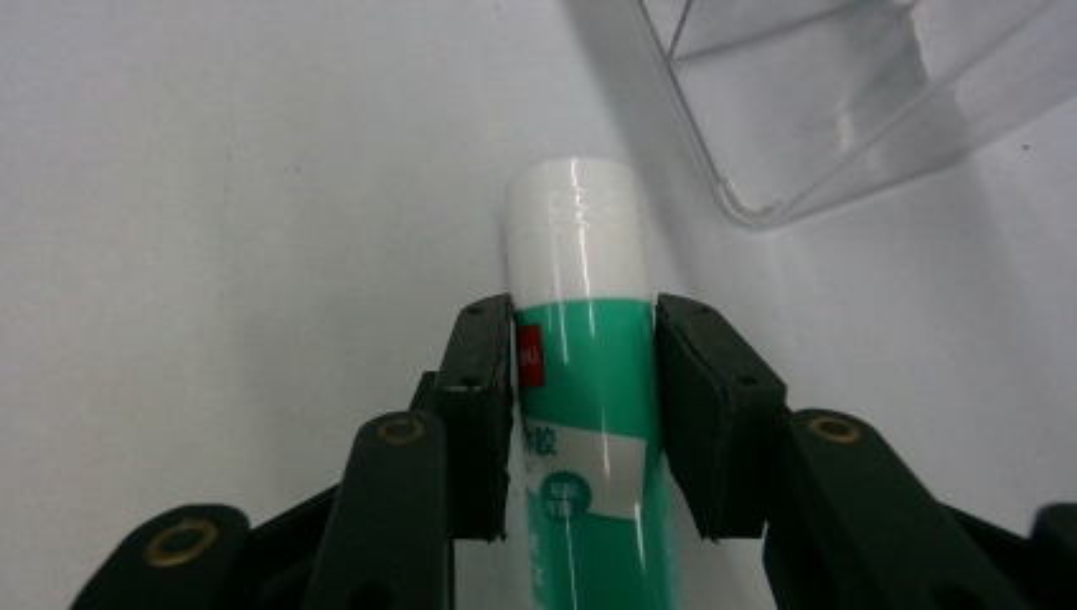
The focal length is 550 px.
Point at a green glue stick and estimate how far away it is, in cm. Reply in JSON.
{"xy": [600, 522], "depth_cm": 7.3}
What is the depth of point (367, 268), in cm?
11.9
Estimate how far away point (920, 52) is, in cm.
12.7
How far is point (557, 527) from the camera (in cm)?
7.5
